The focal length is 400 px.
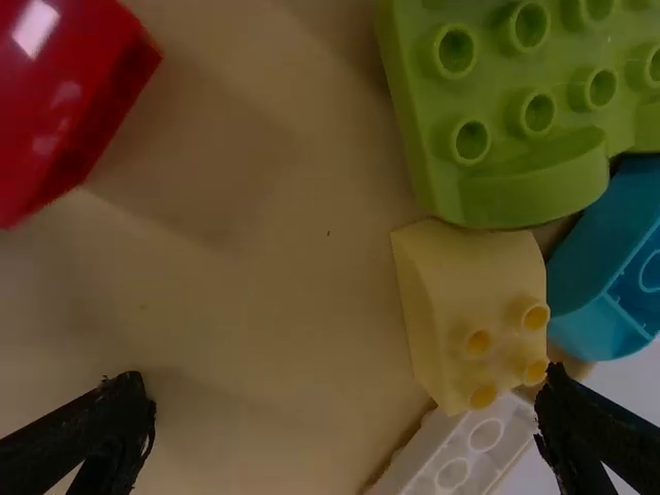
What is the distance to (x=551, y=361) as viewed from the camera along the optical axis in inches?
5.39

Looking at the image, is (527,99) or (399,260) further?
(399,260)

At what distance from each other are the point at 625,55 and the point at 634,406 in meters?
0.154

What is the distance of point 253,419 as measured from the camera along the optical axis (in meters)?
0.109

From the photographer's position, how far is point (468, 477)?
128 mm

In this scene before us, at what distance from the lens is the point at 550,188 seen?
7.8 centimetres

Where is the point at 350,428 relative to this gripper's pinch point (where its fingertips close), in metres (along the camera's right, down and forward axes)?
(0.003, 0.019, 0.026)

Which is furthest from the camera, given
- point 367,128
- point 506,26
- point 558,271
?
point 558,271

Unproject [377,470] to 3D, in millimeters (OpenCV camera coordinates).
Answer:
(13, 71, 130)

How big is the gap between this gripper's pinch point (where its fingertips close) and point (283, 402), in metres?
0.024

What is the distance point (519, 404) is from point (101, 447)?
112mm

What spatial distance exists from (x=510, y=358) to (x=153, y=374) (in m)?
0.089

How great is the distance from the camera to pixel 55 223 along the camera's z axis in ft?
0.264

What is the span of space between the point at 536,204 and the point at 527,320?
0.035 m

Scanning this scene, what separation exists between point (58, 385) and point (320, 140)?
0.081m

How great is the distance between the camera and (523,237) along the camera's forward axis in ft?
0.325

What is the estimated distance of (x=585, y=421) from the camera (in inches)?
3.03

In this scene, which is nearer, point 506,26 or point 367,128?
point 506,26

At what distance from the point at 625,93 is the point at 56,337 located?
0.137 meters

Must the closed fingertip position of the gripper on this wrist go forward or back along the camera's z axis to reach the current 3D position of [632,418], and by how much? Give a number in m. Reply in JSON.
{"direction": "back", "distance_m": 0.025}

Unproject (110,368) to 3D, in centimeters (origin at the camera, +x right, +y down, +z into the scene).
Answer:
(-5.3, 2.7, 9.3)

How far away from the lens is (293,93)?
0.286ft

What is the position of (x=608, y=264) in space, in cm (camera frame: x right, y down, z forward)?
(7.1, 0.3, 10.4)

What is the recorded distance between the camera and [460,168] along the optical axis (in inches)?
3.17

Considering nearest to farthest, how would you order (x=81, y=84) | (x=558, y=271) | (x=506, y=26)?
(x=81, y=84)
(x=506, y=26)
(x=558, y=271)

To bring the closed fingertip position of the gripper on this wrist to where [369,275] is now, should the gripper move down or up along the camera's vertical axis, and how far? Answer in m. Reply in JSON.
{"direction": "up", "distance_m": 0.028}
